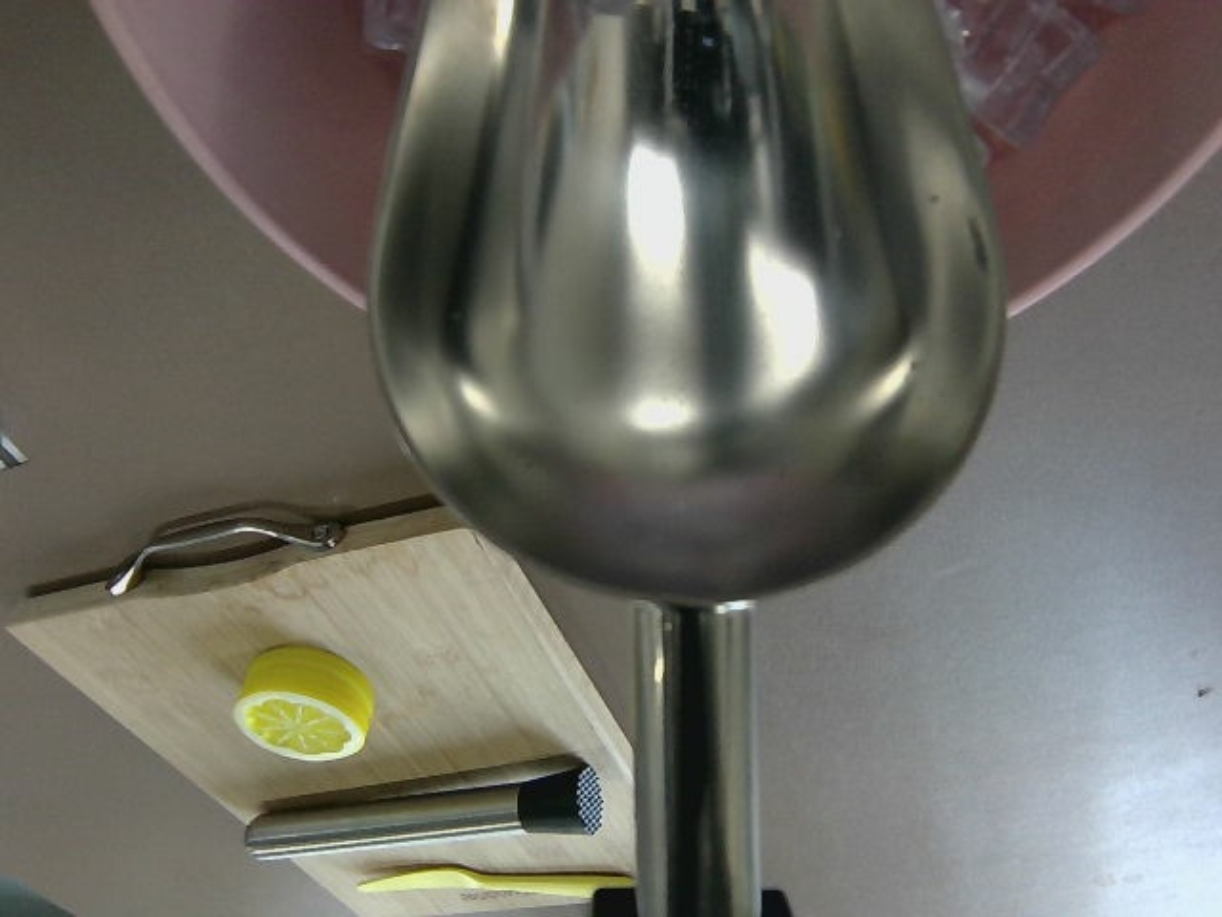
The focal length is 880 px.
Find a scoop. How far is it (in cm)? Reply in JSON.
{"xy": [684, 291], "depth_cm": 10.6}
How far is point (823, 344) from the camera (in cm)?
11.0
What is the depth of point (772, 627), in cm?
39.3
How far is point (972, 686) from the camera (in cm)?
41.2
